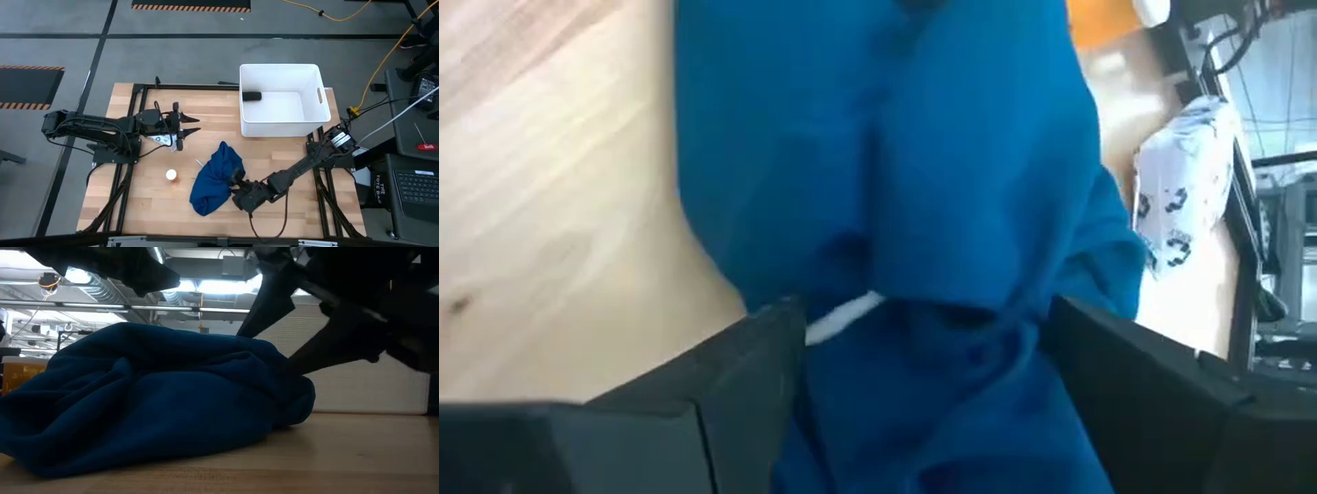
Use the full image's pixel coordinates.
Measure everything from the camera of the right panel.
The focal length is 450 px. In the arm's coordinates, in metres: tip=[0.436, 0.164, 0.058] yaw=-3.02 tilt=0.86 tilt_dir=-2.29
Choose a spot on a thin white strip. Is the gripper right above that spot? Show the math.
Thin white strip: at (844, 319)
Going straight down, the gripper lands at: (918, 321)
Error right in the picture ≈ -0.008 m
Error up in the picture ≈ 0.000 m
Picture right, in the arm's axes = (cos(yaw), sin(yaw)) = (cos(-3.02), sin(-3.02)) = (-0.993, -0.121)
Picture up, in the arm's axes = (-sin(yaw), cos(yaw)) = (0.121, -0.993)
Move = error right × picture right + error up × picture up = -0.008 × (-0.993, -0.121) + 0.000 × (0.121, -0.993) = (0.008, 0.001) m
Target = tip + move = (0.436, 0.164) + (0.008, 0.001) = (0.444, 0.165) m
Distance to move = √(0.008² + 0.001²) = 0.008 m
Lined up (within 0.02 m)? 0.008 < 0.02, so yes
